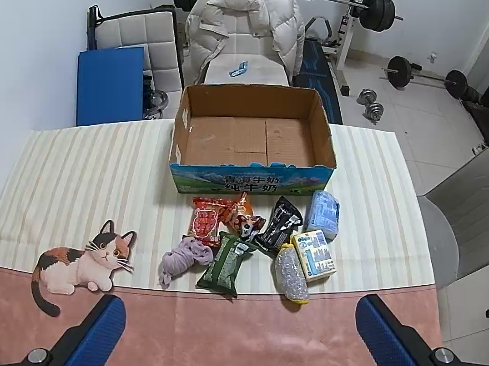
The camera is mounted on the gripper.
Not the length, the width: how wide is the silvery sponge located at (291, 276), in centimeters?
5.5 centimeters

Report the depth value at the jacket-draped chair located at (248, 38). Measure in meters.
1.222 meters

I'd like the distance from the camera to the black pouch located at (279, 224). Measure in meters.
0.547 meters

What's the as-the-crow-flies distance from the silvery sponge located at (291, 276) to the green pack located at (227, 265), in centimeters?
11.6 centimeters

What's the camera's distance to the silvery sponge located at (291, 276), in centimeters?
48.8 centimeters

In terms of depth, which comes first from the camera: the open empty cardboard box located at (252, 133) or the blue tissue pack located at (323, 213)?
The blue tissue pack

